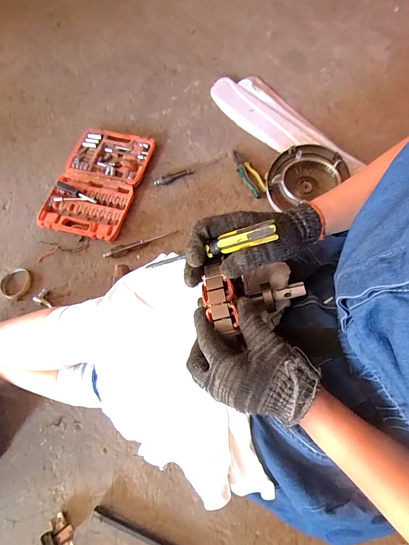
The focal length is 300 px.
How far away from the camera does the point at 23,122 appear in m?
1.005

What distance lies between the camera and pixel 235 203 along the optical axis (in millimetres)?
888

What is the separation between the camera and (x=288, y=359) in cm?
28.4

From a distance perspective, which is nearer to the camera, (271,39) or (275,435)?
(275,435)

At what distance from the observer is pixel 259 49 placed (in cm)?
114.1

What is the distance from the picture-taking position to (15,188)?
93.8 centimetres

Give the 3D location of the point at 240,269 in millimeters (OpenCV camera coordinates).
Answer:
(38, -3, 317)

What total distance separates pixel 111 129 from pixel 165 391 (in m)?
0.864

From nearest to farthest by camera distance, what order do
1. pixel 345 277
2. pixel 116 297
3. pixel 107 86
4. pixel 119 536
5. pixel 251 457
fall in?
pixel 345 277
pixel 251 457
pixel 116 297
pixel 119 536
pixel 107 86

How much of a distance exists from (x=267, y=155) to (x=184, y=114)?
1.065 feet

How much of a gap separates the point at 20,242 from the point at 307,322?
0.800 meters

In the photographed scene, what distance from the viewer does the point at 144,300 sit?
0.458 metres

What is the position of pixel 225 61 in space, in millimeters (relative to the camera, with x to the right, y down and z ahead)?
(76, -783, 1119)

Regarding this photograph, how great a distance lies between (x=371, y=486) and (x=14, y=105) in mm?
1322

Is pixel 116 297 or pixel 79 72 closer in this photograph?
pixel 116 297

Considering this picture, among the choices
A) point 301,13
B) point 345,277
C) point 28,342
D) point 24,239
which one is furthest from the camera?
point 301,13

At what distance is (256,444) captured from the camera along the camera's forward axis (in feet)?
1.143

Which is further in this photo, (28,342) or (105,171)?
(105,171)

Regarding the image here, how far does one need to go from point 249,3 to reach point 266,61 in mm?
325

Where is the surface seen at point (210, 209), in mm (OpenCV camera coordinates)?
(16, -185, 883)

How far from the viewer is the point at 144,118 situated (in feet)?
3.304

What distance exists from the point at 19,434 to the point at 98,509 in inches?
9.21

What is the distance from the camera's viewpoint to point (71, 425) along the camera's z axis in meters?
0.672
